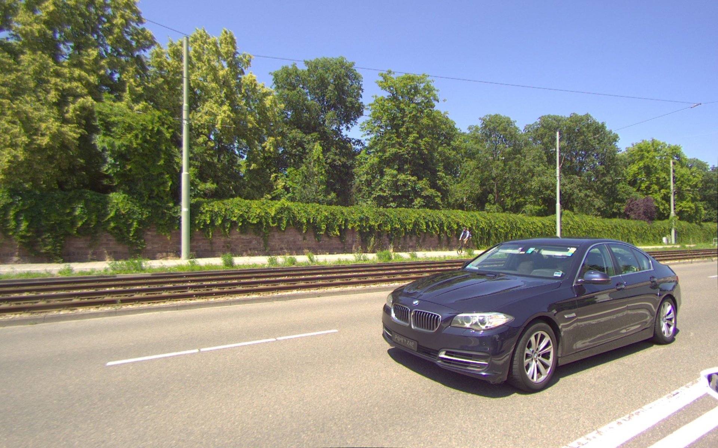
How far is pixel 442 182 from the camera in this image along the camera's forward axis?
31.6m

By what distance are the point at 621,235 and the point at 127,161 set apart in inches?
1848

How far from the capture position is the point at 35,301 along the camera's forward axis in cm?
824

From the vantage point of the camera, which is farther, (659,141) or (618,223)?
(659,141)

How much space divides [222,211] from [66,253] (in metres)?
6.68

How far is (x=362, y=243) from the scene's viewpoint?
78.8 feet

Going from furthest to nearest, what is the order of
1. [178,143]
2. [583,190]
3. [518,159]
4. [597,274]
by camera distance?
1. [583,190]
2. [518,159]
3. [178,143]
4. [597,274]

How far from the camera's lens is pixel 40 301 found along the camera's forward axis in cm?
733

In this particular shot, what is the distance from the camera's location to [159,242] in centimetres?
1795

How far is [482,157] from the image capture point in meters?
40.7

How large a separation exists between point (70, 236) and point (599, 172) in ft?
179

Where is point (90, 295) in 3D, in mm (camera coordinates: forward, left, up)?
(8955, 6603, -1607)

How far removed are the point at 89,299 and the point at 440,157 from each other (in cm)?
3138

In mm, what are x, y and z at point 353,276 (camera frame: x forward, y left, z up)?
(12794, 275, -1664)

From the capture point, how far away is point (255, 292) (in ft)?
30.2

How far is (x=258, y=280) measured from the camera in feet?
36.5

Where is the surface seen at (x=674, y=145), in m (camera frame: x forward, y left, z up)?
(54.05, -45.94, 11.42)

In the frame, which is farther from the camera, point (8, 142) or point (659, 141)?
point (659, 141)

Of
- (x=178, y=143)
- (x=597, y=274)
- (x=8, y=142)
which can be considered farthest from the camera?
(x=178, y=143)

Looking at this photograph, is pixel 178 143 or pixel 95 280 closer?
pixel 95 280

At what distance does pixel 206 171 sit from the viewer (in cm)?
2428

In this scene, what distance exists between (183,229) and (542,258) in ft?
55.1

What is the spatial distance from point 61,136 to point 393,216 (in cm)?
1778
